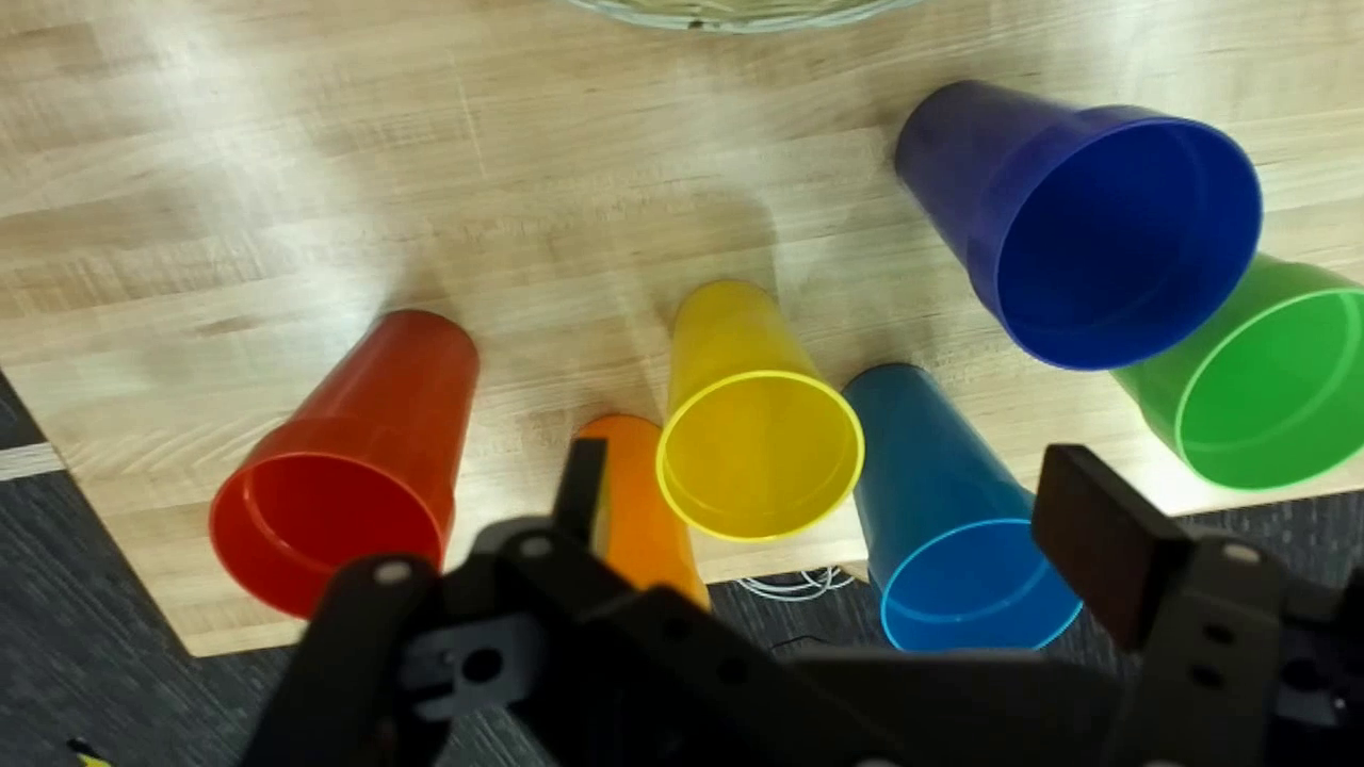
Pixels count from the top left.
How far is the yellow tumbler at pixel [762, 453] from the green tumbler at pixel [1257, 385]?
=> 0.217 m
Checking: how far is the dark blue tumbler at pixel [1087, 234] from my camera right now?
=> 0.318 m
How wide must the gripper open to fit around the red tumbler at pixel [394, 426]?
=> 0.086 m
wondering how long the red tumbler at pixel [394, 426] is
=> 0.147 m
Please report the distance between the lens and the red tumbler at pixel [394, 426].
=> 0.328 m
